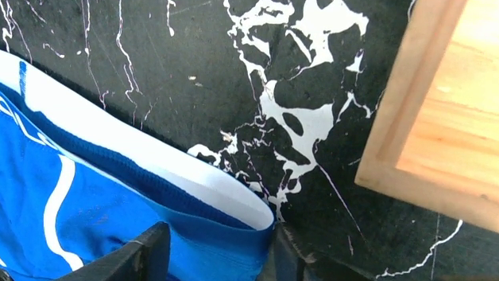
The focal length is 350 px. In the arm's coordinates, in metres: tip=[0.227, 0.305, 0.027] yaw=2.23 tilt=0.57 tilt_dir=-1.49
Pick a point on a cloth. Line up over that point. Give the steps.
Cloth: at (42, 181)
Going straight down, the gripper lands at: (220, 229)
Gap right in the image ~ -0.122 m
Gap up in the image ~ -0.010 m (measured in the arm's xy plane; from this camera angle, the point appears above the landing spot)
Image right, in the arm's axes = (cos(yaw), sin(yaw)) = (cos(2.23), sin(2.23)) = (-0.612, 0.790)
Image up, in the arm's axes = (-sin(yaw), cos(yaw)) = (-0.790, -0.612)
Move = gap right * image right + gap up * image up = -0.122 * (-0.612, 0.790) + (-0.010) * (-0.790, -0.612) = (0.083, -0.090) m
New position = tip + move = (0.227, 0.305) + (0.083, -0.090) = (0.310, 0.215) m
Length of the move = sqrt(0.083**2 + (-0.090)**2) = 0.122 m
Already lined up (within 0.02 m)? 0.122 >= 0.02, so no
